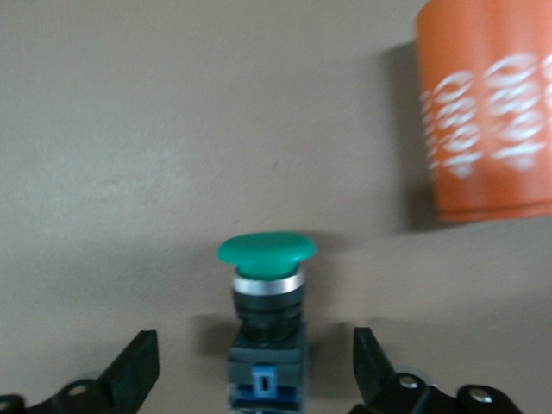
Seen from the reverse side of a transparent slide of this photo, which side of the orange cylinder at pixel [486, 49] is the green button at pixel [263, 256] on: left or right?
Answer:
right
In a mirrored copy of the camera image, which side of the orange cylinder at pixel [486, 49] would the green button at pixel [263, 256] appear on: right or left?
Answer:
right
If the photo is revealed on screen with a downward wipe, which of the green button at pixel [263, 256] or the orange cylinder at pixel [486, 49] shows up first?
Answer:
the orange cylinder
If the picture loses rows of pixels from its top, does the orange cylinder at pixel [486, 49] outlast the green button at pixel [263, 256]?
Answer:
no
